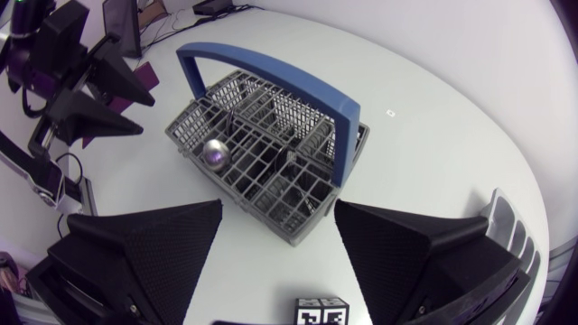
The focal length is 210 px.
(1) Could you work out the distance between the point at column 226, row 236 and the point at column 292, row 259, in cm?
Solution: 10.3 cm or so.
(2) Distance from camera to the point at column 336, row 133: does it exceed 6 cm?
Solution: yep
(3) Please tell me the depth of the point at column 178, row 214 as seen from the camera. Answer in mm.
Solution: Looks like 64 mm.
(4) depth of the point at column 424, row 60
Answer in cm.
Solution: Depth: 45.2 cm.
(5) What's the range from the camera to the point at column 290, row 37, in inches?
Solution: Looks like 22.6 in.
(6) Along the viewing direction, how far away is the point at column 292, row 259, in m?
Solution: It's roughly 0.257 m from the lens.
